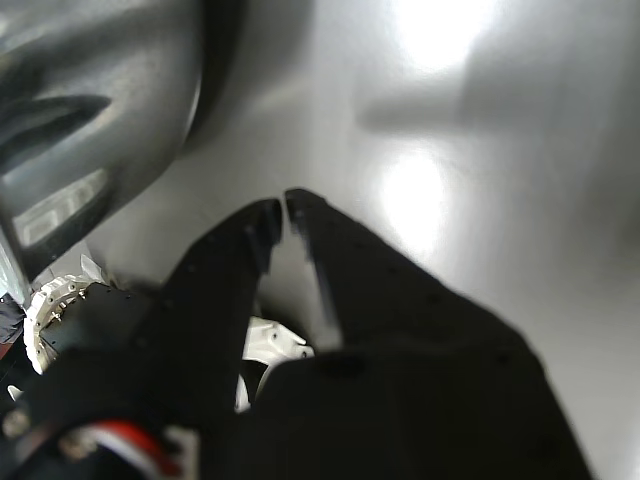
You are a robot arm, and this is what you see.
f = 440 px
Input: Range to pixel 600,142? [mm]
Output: around 89 mm
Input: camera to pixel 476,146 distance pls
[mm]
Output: around 114 mm
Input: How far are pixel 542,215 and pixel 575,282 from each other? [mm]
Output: around 27 mm
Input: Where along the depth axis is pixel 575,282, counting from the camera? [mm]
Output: around 116 mm
